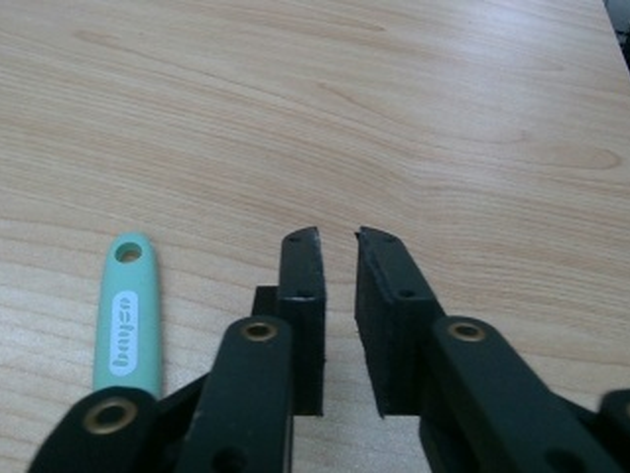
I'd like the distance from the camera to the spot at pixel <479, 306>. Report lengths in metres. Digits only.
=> 0.145
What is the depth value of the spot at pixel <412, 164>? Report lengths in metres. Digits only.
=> 0.176
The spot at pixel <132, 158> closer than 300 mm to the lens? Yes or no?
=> Yes.
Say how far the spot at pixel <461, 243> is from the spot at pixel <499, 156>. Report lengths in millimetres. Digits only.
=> 53
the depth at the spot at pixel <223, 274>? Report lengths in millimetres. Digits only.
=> 139
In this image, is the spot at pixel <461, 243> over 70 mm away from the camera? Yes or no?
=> Yes.
